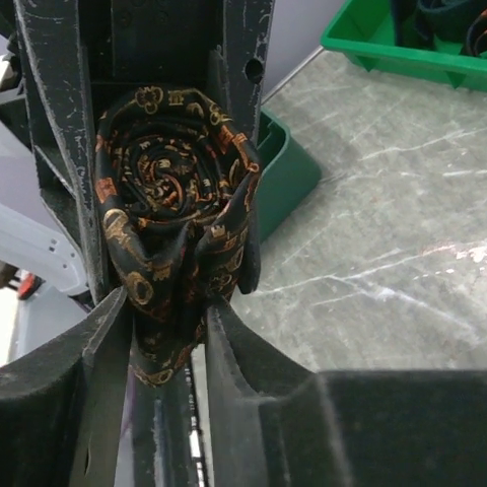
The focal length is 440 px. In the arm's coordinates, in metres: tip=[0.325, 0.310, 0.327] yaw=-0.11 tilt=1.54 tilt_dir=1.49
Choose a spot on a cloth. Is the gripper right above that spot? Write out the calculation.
Cloth: at (178, 161)
Going straight down, the gripper lands at: (482, 448)
Offset right in the image ≈ 0.024 m (measured in the arm's xy plane; from this camera angle, the point appears left of the landing spot)
Offset up in the image ≈ 0.034 m
Image right, in the arm's axes = (cos(yaw), sin(yaw)) = (cos(-0.11), sin(-0.11)) = (0.994, -0.110)
Image up, in the arm's axes = (-sin(yaw), cos(yaw)) = (0.110, 0.994)
Move = offset right · image right + offset up · image up = 0.024 · (0.994, -0.110) + 0.034 · (0.110, 0.994) = (0.028, 0.031) m
New position = tip + move = (0.325, 0.310) + (0.028, 0.031) = (0.353, 0.341) m
Distance to move = √(0.028² + 0.031²) = 0.042 m
Lined up (within 0.02 m)? 0.042 ≥ 0.02, so no
